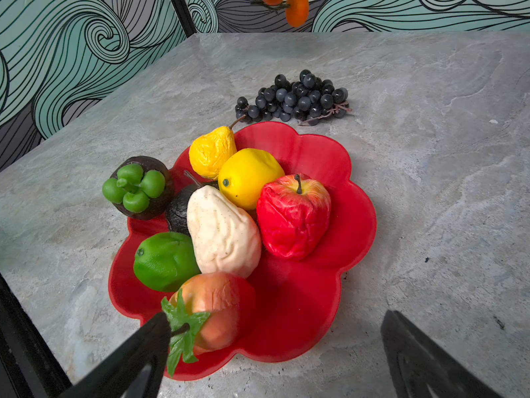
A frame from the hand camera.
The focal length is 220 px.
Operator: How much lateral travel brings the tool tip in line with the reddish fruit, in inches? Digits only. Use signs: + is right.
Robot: -1.4
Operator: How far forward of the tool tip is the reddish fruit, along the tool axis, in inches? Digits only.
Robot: 1.6
